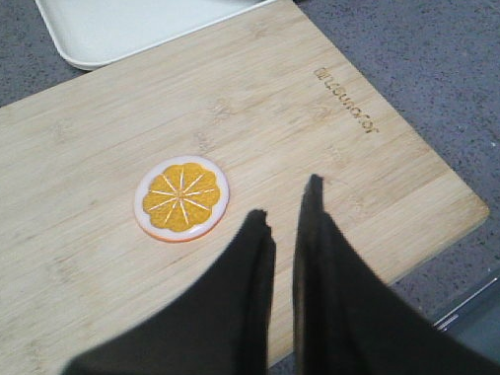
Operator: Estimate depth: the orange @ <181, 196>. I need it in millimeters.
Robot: Approx. 299mm
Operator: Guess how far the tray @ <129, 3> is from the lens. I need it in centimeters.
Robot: Approx. 43.1cm
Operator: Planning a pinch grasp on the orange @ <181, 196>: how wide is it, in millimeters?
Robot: Approx. 56mm
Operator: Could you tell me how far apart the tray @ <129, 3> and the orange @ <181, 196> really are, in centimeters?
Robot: Approx. 21.7cm
